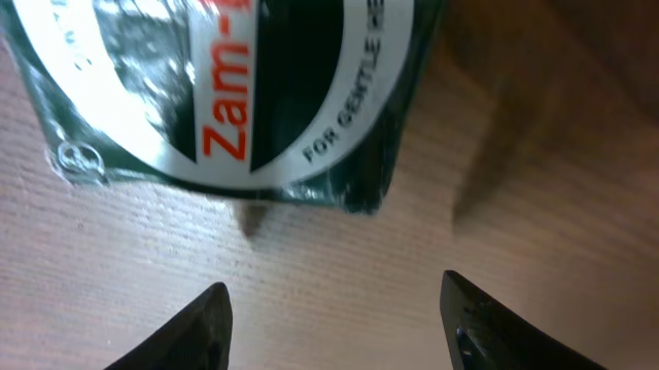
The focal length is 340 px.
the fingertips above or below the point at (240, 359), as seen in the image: Above
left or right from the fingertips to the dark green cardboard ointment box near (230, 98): Left
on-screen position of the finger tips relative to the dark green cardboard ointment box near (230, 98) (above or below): Below
